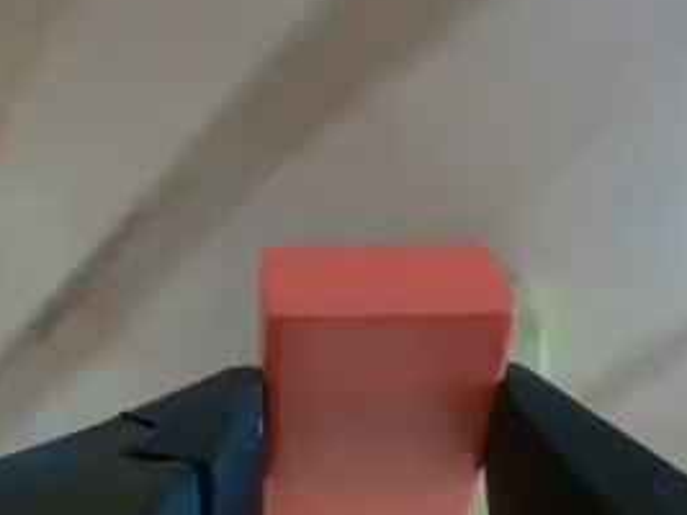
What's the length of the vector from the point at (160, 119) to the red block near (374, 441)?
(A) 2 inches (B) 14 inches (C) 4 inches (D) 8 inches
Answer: A
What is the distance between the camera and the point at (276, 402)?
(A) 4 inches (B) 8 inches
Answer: A
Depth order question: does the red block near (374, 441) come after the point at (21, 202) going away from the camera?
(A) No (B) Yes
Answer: A
